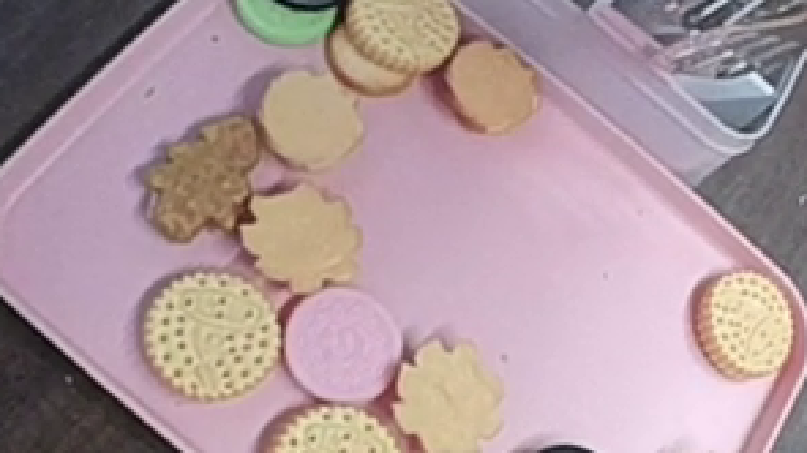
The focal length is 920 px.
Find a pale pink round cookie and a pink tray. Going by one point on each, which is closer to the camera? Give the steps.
Pale pink round cookie: at (344, 337), depth ≈ 33.4 cm
Pink tray: at (543, 246), depth ≈ 37.3 cm
Comparison: 33.4 < 37.3
Closer: pale pink round cookie
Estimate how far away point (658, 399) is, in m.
0.37
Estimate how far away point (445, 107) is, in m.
0.38
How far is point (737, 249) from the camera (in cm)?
39.3
